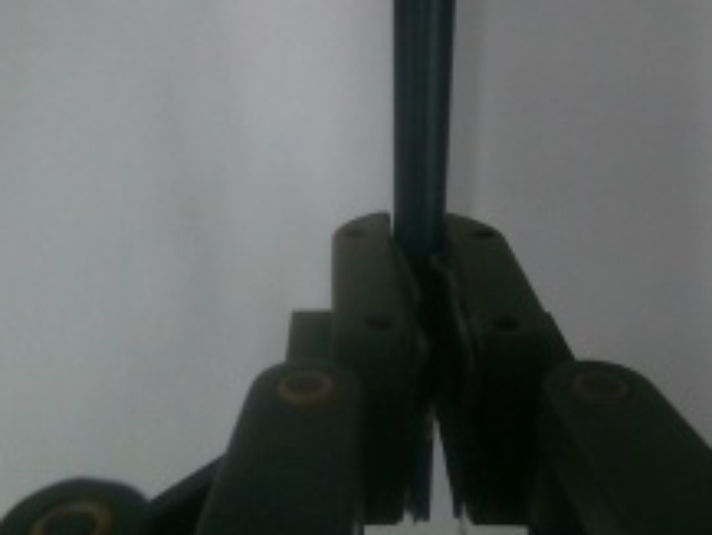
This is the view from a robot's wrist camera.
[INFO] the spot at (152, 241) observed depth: 0.14 metres.
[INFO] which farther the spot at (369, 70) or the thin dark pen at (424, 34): The spot at (369, 70).
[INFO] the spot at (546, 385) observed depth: 0.07 metres.
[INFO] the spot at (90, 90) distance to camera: 0.14 metres.
